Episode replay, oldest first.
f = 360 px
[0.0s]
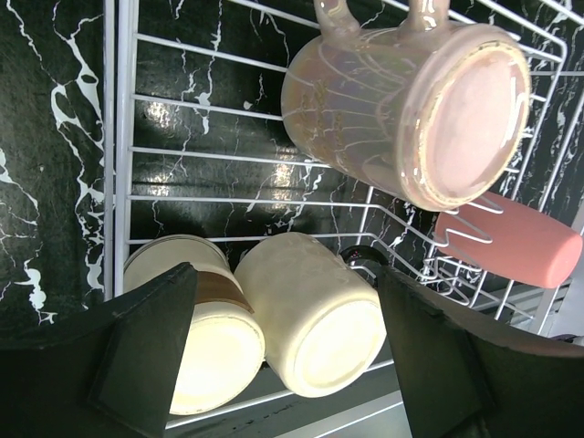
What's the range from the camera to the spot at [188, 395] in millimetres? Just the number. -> 177
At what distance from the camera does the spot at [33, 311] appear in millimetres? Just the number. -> 224
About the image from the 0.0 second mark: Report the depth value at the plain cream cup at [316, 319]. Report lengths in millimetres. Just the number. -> 200
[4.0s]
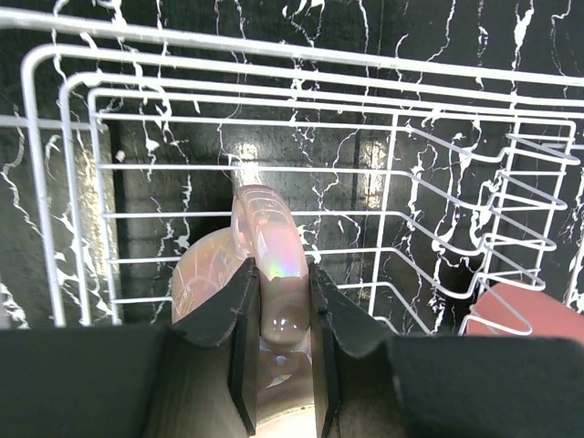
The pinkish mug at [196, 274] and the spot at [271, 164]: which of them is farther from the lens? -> spot at [271, 164]
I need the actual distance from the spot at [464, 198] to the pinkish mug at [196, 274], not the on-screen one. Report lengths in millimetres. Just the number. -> 248
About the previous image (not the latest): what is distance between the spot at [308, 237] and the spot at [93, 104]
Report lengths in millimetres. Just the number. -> 168
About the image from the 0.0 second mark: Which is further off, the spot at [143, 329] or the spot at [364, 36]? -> spot at [364, 36]
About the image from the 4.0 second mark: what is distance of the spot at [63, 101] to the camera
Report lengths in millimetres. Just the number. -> 208
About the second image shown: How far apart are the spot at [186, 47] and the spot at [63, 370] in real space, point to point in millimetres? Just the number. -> 234
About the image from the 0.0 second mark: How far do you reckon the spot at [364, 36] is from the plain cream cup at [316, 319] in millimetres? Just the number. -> 154
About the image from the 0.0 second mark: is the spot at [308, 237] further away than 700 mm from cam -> No.
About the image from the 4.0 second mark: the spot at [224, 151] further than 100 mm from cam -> Yes.
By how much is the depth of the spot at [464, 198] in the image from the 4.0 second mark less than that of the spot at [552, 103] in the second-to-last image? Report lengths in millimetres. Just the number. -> 131
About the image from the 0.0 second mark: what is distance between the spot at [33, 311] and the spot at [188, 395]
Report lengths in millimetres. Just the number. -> 126
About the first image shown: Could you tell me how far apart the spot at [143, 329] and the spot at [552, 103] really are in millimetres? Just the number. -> 538
